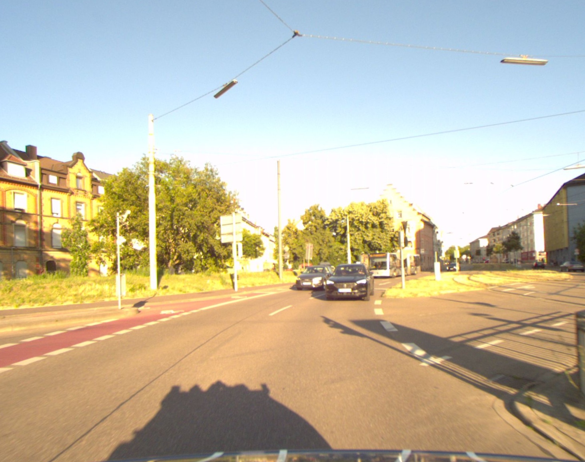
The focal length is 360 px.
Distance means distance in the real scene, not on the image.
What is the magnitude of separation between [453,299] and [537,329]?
758 cm

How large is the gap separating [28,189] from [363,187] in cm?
3326

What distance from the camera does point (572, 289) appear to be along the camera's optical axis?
20.1 metres

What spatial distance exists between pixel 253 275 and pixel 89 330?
69.8ft

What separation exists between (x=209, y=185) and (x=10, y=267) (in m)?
21.3

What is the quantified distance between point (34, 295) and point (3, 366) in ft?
34.0

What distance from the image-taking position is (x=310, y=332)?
8.77 meters

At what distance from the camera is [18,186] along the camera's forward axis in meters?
36.1

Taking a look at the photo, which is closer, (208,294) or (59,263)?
(208,294)

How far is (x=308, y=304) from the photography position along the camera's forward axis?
15311 millimetres

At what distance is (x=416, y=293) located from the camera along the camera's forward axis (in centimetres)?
1747

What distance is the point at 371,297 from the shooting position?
17.8 meters

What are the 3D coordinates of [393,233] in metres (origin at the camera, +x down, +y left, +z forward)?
(0.87, -20.69, 75.88)

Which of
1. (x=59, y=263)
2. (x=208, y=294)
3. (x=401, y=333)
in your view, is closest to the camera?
(x=401, y=333)

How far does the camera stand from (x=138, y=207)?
3266 cm

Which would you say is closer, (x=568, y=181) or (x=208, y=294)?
(x=208, y=294)

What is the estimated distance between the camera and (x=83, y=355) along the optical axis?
6799mm

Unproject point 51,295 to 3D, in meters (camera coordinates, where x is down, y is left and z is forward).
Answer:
(2.77, 10.25, 14.99)

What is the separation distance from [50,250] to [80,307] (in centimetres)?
2948

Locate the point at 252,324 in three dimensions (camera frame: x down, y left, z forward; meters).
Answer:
(2.76, 1.18, 10.48)

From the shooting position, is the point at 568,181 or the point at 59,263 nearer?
the point at 59,263

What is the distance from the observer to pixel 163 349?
23.6ft

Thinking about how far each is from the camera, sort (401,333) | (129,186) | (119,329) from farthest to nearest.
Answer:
(129,186), (119,329), (401,333)
